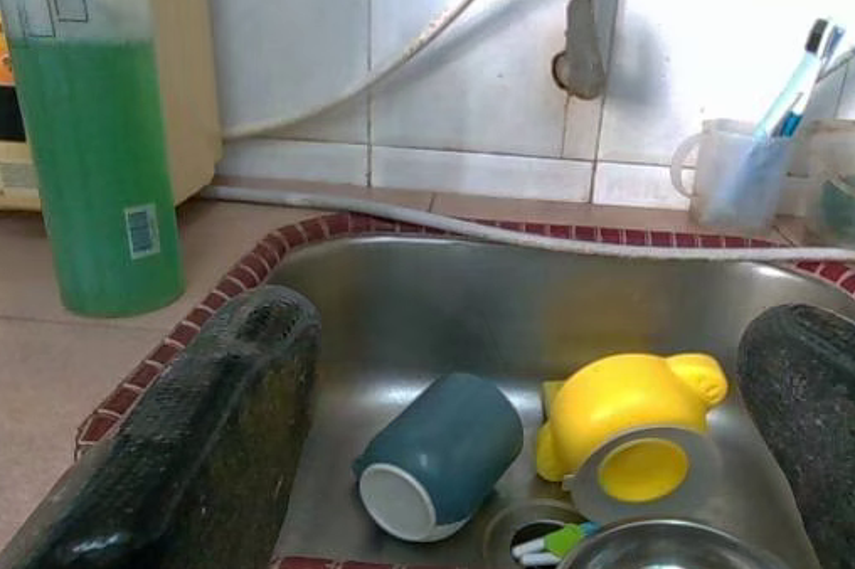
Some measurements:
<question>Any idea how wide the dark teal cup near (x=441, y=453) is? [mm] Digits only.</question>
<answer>78</answer>
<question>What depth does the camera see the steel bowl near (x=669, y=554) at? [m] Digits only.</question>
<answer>0.391</answer>
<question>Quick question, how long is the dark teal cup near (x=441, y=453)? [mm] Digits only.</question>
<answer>115</answer>
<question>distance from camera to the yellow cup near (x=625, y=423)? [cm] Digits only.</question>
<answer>42.3</answer>
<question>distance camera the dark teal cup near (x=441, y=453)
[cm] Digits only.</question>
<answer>40.6</answer>
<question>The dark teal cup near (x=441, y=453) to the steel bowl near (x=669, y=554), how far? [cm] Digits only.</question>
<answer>14.5</answer>
